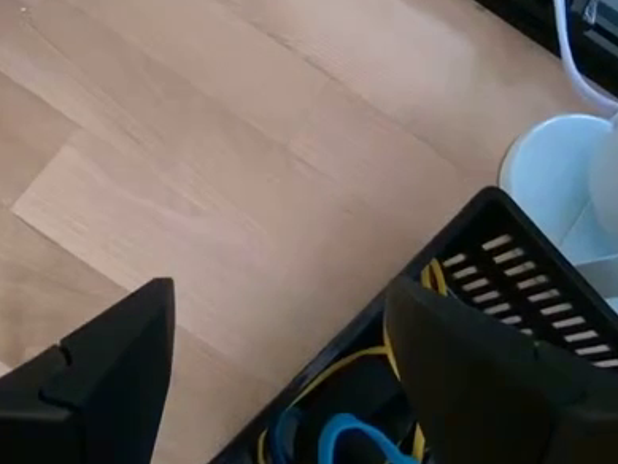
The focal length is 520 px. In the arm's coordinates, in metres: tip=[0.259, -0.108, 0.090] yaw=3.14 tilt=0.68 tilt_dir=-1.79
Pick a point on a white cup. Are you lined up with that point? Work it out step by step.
White cup: pixel (599, 202)
Where the gripper would land if lowered vertically: (219, 337)
Error right in the picture ≈ 0.162 m
Error up in the picture ≈ 0.056 m
Picture right, in the arm's axes = (cos(yaw), sin(yaw)) = (cos(3.14), sin(3.14)) = (-1.000, 0.002)
Picture up, in the arm's axes = (-sin(yaw), cos(yaw)) = (-0.002, -1.000)
Move = error right * picture right + error up * picture up = 0.162 * (-1.000, 0.002) + 0.056 * (-0.002, -1.000) = (-0.162, -0.056) m
New position = tip + move = (0.259, -0.108) + (-0.162, -0.056) = (0.097, -0.164) m
Distance to move = sqrt((-0.162)^2 + (-0.056)^2) = 0.171 m
Lined up (within 0.02 m)? 0.171 >= 0.02, so no
